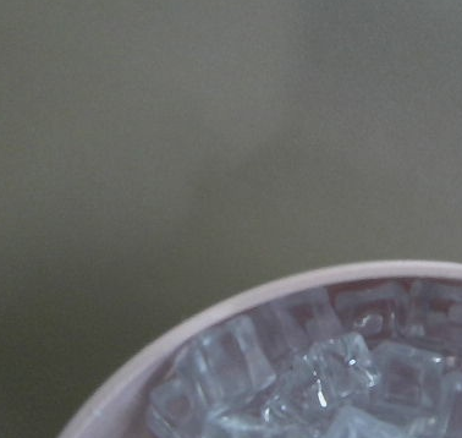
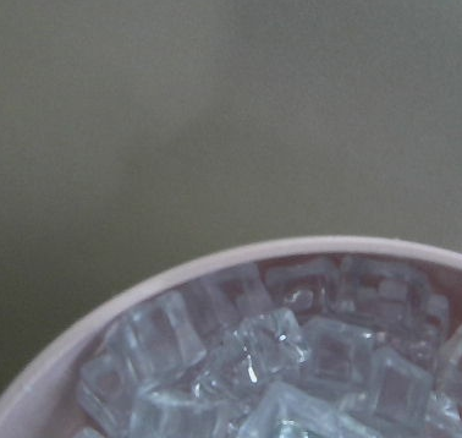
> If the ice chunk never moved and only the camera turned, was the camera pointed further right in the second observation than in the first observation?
yes
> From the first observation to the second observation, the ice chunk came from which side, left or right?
right
